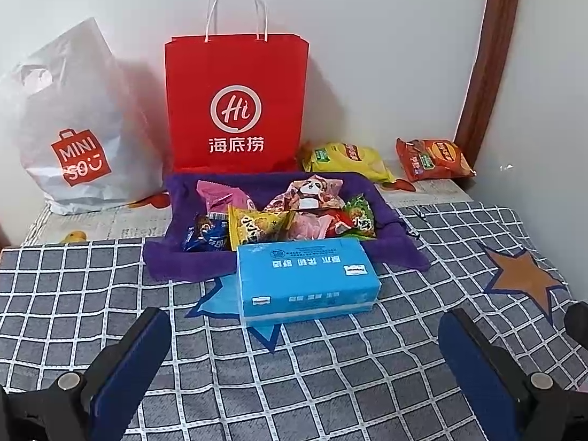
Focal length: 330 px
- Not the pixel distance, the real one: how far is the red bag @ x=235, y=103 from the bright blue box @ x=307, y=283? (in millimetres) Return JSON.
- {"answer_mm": 325}
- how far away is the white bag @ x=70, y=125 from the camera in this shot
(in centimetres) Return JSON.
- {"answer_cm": 39.4}
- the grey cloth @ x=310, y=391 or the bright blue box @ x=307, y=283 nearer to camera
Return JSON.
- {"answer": "grey cloth"}
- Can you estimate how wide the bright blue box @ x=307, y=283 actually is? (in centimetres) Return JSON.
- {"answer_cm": 9.1}
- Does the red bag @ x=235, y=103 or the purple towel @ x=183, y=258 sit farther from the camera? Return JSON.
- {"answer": "red bag"}
